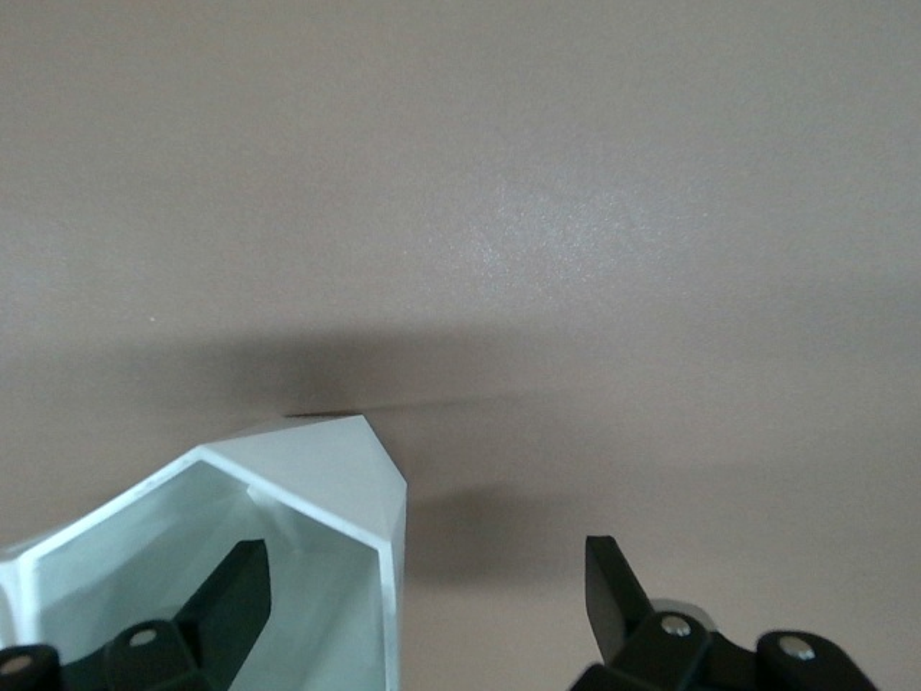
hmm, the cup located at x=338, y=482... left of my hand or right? Left
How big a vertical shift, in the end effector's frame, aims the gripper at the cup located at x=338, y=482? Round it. Up 0.02 meters
